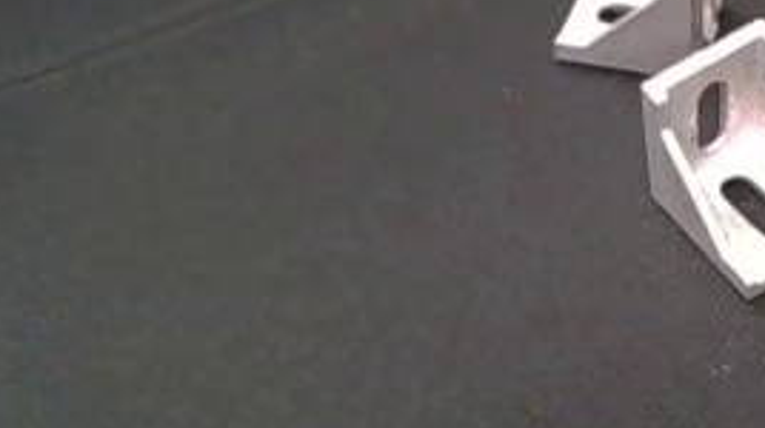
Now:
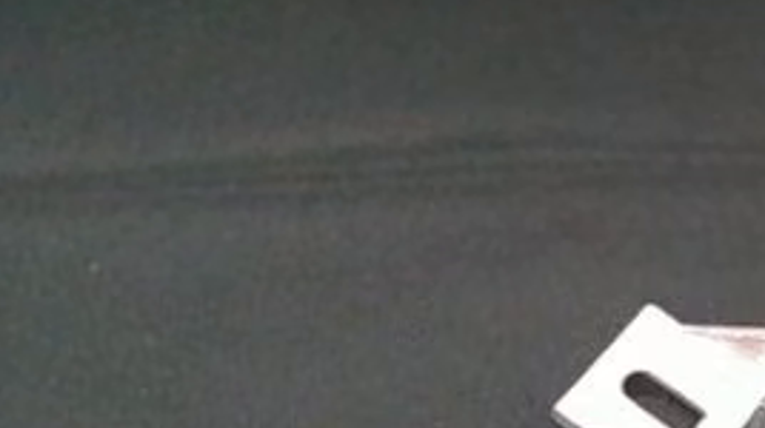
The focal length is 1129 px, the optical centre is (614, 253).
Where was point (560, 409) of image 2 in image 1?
[560, 42]
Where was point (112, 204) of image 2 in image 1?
[149, 49]
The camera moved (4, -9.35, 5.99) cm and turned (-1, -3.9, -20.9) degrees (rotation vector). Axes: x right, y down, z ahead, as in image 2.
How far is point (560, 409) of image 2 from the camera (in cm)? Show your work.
Match in image 1: (560, 42)
Lens distortion: small
With the camera's turn undone = (560, 42) rotated by (1, 3.9, 20.9) degrees = (718, 30)
Shift in y = 30 - 409 = -379 px
Pixels from centre = 30 - 253 = -223 px
Depth = (focal length · move down - pixels from centre · move ahead) / shift = (1129 · (-9.35) - (-223) · 5.99) / (-379) = (-10556.15 - (-1335.77)) / (-379) = -9220.38 / (-379) = 24.3 cm
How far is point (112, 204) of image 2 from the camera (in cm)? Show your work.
Match in image 1: (149, 49)
Lens distortion: small
With the camera's turn undone = (149, 49) rotated by (1, 3.9, 20.9) degrees = (337, -102)
Shift in y = -102 - 204 = -306 px
Pixels from centre = -102 - 253 = -355 px
Depth = (focal length · move down - pixels from centre · move ahead) / shift = (1129 · (-9.35) - (-355) · 5.99) / (-306) = (-10556.15 - (-2126.45)) / (-306) = -8429.7 / (-306) = 27.5 cm
